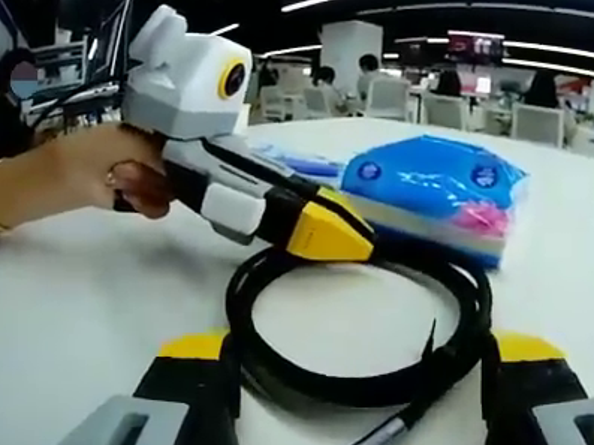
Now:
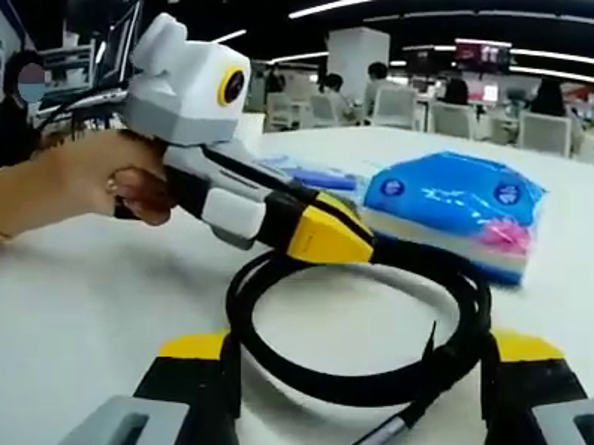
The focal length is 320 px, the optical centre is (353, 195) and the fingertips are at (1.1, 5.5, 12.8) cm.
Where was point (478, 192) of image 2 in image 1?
[455, 175]
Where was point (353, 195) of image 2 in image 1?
[334, 181]
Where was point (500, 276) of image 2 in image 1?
[480, 261]
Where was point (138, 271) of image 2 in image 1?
[137, 264]
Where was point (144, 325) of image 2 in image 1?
[143, 319]
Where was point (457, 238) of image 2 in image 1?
[431, 221]
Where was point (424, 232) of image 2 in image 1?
[399, 216]
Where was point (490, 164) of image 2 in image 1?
[467, 146]
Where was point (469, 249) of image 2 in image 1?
[445, 233]
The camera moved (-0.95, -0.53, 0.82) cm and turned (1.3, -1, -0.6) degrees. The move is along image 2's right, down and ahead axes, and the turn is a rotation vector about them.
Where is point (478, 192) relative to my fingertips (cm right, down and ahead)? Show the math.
In image 1: (455, 175)
Lens distortion: too large to triangulate
Depth ~ 21.8 cm
Right of the camera ~ 9.0 cm
Down from the camera ~ -0.2 cm
Offset = (right, down, depth) - fingertips = (9.0, -0.2, 21.8) - (1.1, 5.5, 12.8) = (7.9, -5.7, 9.0) cm
Is that point where the fingertips would close? no
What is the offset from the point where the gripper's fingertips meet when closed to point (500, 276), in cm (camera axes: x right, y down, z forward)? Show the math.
In image 1: (480, 261)
Lens distortion: too large to triangulate
Depth ~ 19.5 cm
Right of the camera ~ 9.9 cm
Down from the camera ~ 5.5 cm
Offset = (right, down, depth) - fingertips = (9.9, 5.5, 19.5) - (1.1, 5.5, 12.8) = (8.8, 0.0, 6.7) cm
Is that point where the fingertips would close? no
